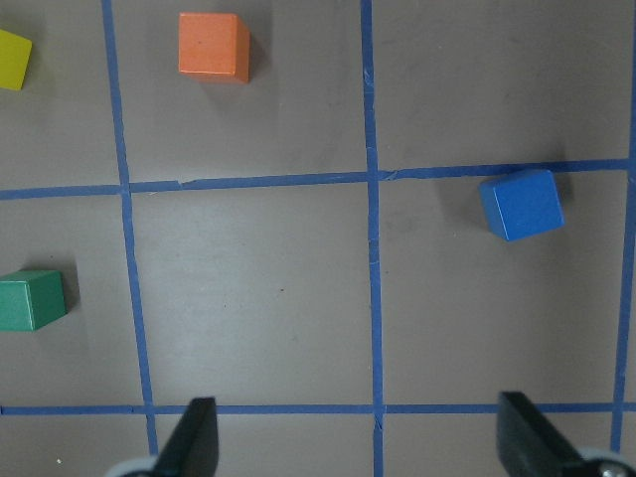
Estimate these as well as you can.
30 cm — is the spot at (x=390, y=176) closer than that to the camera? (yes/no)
no
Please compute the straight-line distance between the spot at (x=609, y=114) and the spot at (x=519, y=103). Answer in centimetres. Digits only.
8.0
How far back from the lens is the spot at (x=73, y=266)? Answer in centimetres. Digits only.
47.6
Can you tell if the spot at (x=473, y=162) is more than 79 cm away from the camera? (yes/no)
no
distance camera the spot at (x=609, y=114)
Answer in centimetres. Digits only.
41.1
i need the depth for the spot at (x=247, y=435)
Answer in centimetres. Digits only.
49.2
